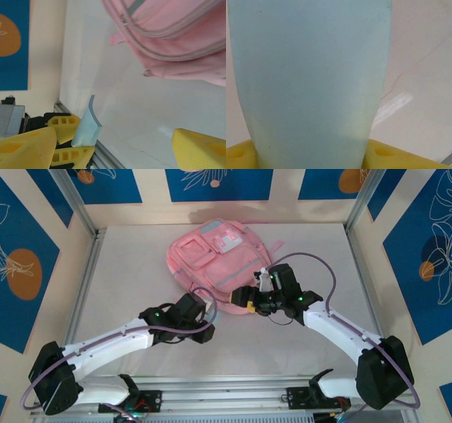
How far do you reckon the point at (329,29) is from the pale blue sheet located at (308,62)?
1.0 cm
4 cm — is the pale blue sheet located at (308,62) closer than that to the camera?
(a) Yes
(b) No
b
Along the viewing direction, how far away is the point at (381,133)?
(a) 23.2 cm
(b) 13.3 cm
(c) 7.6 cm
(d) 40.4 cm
a
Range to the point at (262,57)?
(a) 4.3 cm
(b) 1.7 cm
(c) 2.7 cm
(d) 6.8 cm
d
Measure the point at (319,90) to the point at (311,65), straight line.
0.7 cm
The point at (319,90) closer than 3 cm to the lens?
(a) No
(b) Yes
a
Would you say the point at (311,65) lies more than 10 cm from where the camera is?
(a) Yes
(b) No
b
